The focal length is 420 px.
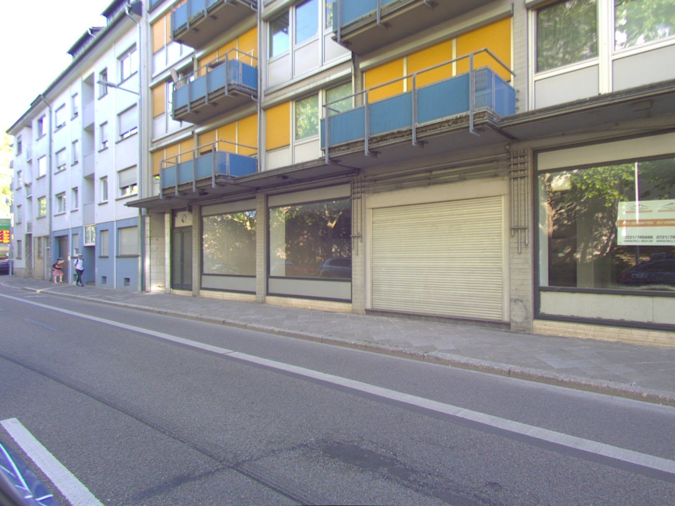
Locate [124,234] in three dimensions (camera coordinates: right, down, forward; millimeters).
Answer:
(-10414, -884, 20774)

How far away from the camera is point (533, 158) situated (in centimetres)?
779

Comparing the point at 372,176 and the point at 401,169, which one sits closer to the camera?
the point at 401,169

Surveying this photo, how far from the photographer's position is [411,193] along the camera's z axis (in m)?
9.61

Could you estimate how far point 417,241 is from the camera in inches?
375

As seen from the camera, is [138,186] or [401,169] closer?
[401,169]

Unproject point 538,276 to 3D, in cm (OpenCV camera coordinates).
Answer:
(372, 43, 775)

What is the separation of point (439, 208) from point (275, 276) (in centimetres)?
607

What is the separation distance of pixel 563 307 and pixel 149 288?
1651 cm

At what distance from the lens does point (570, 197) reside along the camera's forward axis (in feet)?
39.3

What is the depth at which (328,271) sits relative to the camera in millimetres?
21035

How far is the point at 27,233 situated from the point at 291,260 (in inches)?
1091

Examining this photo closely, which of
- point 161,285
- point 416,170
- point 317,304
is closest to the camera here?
point 416,170

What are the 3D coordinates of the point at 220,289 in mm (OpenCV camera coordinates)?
(-4155, 1264, 14979)

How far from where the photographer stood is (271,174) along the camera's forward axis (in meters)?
11.3

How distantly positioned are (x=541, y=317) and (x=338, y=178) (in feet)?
19.0

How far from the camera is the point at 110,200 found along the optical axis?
2173 cm

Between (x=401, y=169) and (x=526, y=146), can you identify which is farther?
(x=401, y=169)

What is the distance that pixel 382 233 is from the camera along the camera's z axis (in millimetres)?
10176

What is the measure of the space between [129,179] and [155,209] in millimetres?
3267

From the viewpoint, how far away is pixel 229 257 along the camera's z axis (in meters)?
16.8

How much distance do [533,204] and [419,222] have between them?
2482 mm

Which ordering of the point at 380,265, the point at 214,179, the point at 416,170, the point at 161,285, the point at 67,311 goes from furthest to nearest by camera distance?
the point at 161,285
the point at 67,311
the point at 214,179
the point at 380,265
the point at 416,170
